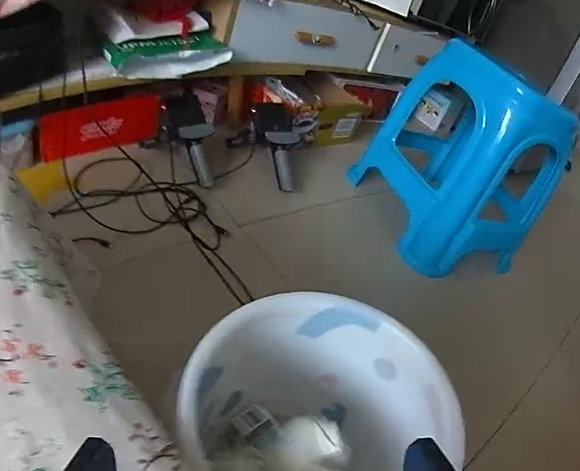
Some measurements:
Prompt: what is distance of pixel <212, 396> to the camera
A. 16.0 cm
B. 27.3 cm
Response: B

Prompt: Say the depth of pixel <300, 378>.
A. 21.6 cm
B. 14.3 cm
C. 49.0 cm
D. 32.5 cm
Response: D

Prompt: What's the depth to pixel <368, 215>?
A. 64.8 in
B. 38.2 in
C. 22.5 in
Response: B

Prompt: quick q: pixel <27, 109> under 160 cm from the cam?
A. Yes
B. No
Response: A

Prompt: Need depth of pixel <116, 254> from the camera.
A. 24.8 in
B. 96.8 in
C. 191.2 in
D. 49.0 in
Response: A

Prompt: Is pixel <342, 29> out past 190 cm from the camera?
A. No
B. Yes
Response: A

